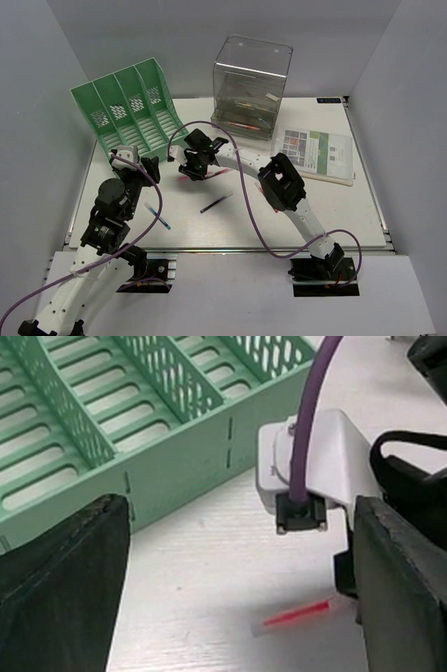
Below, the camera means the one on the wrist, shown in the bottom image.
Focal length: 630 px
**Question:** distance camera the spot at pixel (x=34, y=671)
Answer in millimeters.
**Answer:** 95 millimeters

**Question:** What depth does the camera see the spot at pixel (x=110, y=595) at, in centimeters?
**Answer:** 13.7 centimeters

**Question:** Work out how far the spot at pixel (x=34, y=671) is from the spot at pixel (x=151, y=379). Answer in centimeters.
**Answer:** 44.0 centimeters

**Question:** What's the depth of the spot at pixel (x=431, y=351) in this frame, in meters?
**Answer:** 0.258 meters

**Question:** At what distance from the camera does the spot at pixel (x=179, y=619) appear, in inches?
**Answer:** 16.8 inches

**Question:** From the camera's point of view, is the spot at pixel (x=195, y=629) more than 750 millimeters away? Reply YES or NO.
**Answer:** NO

